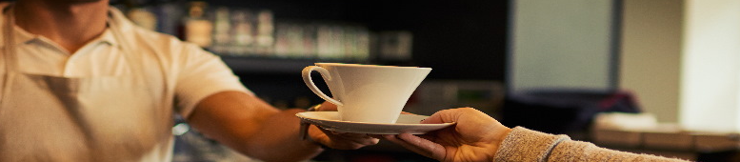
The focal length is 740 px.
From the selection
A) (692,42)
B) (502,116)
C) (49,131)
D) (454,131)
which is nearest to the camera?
(454,131)

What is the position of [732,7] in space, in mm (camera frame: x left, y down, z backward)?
(-2607, -530, -5312)

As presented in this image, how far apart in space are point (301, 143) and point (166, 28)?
250cm

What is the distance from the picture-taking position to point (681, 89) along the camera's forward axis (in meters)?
5.32

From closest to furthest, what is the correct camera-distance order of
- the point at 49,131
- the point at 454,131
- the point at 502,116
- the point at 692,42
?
the point at 454,131 < the point at 49,131 < the point at 502,116 < the point at 692,42

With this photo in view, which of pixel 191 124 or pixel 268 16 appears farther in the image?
pixel 268 16

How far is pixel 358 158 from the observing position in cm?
422

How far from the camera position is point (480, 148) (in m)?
1.15

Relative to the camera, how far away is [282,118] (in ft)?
4.83

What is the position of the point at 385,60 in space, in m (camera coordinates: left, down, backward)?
(-0.10, -0.14, -4.91)

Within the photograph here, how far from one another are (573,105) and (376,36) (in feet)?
6.09

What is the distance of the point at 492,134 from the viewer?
1.15 meters

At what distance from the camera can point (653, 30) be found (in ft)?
17.4

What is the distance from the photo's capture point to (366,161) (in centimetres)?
407

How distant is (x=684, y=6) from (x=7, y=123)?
486 cm

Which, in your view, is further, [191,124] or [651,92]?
[651,92]

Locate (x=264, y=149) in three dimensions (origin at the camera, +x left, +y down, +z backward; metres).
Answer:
(0.22, 0.14, -1.52)

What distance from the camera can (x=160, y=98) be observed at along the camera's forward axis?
160 cm

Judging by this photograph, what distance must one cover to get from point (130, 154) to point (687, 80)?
4670 mm

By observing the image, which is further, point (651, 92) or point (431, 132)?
point (651, 92)

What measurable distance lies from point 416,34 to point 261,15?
1.04 m

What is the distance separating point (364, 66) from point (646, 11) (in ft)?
15.4

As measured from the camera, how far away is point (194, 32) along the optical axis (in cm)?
422
